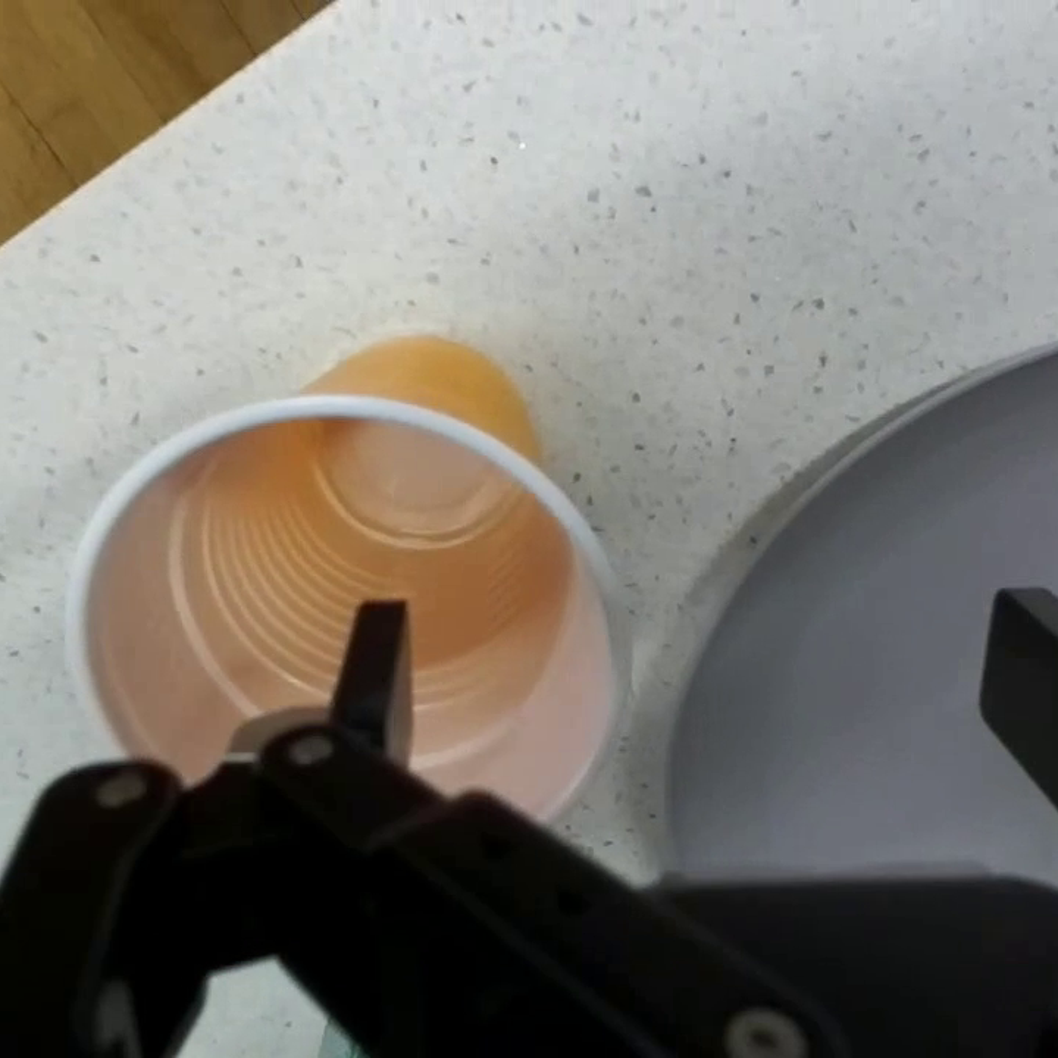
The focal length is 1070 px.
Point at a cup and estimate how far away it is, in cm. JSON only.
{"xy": [347, 494], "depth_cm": 28.7}
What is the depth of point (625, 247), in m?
0.26
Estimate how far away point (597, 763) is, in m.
0.18
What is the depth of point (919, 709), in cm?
30.6
